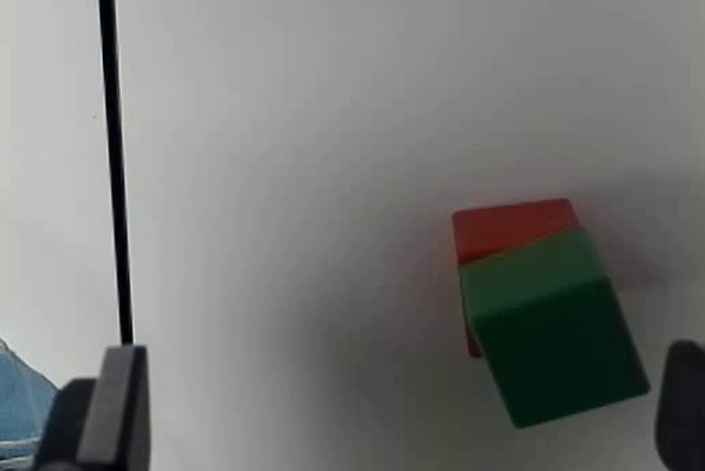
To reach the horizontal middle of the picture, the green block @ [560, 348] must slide left.
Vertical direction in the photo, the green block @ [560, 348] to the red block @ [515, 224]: up.
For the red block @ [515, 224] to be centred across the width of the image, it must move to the left.
